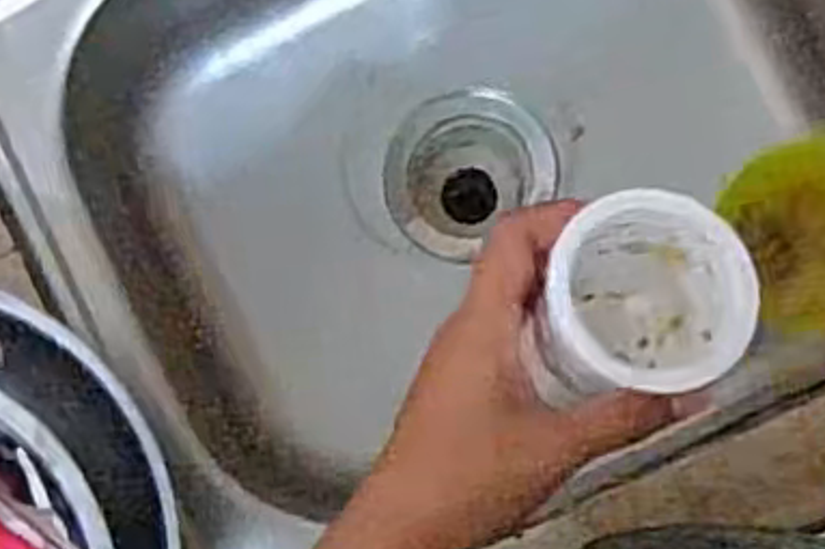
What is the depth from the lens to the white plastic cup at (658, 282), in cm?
45.9
